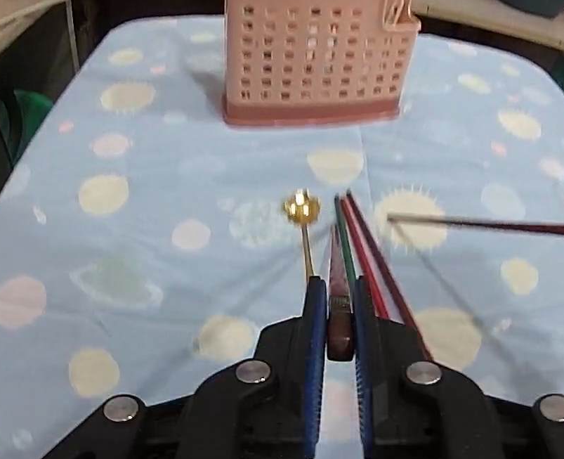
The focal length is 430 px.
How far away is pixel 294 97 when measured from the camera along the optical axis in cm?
39.6

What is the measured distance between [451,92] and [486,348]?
33.8cm

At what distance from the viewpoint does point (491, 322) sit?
11.24 inches

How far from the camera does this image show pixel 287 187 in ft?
1.188

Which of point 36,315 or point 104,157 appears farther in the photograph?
point 104,157

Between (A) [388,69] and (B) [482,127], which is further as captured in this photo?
(B) [482,127]

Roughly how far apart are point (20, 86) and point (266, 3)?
62.9 cm

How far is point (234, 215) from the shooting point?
13.37 inches

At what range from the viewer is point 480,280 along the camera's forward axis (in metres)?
0.309

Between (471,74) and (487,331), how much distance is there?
39.6 cm

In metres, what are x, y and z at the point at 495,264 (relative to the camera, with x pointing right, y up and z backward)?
(0.171, -0.032, -0.319)

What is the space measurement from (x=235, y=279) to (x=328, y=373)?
91 mm

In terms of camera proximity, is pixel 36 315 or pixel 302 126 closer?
pixel 36 315

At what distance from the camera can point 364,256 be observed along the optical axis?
31.9 cm

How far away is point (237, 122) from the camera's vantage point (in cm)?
41.2

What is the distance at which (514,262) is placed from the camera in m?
0.319

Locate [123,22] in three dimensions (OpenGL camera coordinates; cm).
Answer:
(-32.7, 39.5, -74.8)

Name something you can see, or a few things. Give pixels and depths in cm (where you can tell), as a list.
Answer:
- gold spoon [305, 222]: 33.8 cm
- dark red chopstick [339, 324]
- pink perforated utensil basket [315, 57]: 36.5 cm
